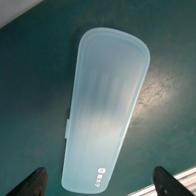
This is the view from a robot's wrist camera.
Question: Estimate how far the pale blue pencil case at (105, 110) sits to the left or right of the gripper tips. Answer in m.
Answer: Right 0.005 m

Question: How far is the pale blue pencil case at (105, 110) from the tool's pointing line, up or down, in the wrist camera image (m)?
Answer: Up 0.017 m

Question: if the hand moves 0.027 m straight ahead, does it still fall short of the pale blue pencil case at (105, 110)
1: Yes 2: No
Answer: 1: Yes

